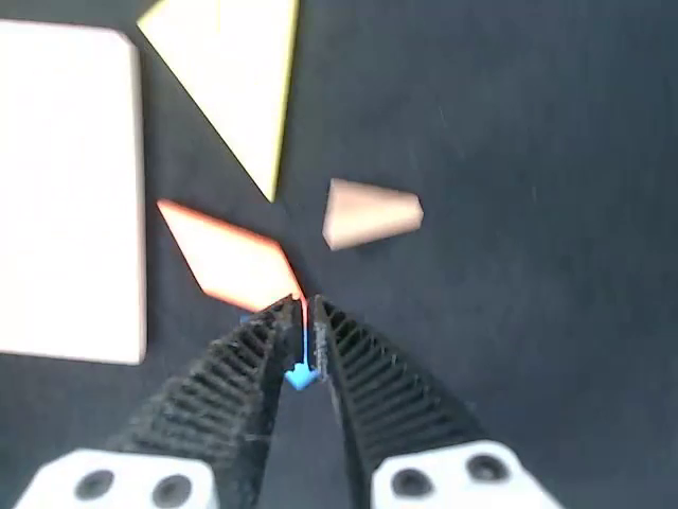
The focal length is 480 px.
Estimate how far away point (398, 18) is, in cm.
17.4
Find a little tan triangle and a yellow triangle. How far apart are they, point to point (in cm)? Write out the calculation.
Little tan triangle: pixel (363, 212), depth ≈ 19.3 cm
Yellow triangle: pixel (227, 48), depth ≈ 17.4 cm
Difference in the image plane ≈ 7.7 cm
Depth difference = 19.3 - 17.4 = 1.9 cm
Distance = √(difference in the image plane² + depth difference²) = √(7.7² + 1.9²) = 7.9 cm
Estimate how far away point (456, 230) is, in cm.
19.7
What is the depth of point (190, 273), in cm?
19.6
